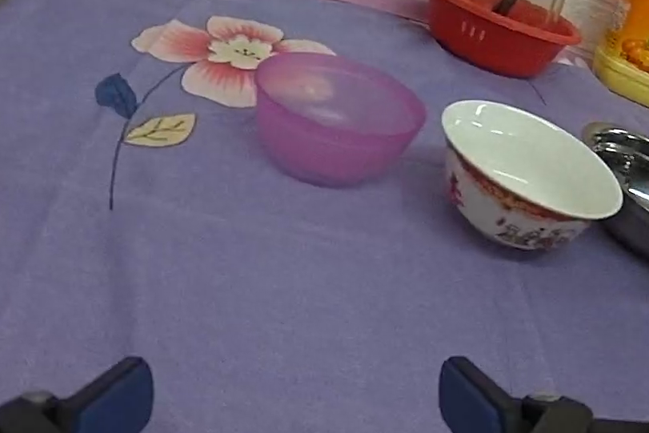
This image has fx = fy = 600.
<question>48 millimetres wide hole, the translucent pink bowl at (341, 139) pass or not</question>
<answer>no</answer>
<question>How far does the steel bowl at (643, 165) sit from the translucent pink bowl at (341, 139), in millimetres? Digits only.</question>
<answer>252</answer>
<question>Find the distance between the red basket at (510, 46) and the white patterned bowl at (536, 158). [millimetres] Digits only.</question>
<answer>223</answer>
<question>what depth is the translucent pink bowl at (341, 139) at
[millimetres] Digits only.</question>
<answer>295</answer>
